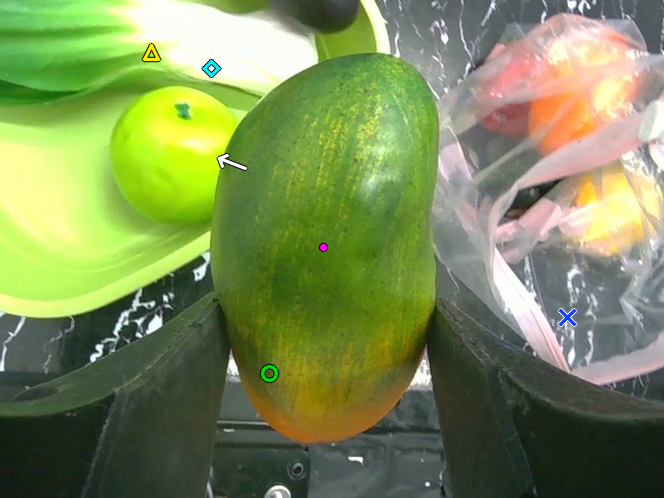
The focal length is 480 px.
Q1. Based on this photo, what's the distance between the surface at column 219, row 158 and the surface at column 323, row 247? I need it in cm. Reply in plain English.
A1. I get 17.1 centimetres.

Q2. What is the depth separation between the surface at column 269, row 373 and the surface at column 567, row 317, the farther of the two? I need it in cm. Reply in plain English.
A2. About 27.7 centimetres.

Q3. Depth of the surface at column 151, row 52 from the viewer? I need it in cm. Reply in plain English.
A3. 27.3 centimetres or so.

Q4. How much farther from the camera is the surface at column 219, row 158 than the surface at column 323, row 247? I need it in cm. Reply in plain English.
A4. Close to 15.2 centimetres.

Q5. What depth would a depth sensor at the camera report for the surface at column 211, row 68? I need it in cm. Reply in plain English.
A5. The surface at column 211, row 68 sits about 28.8 centimetres away.

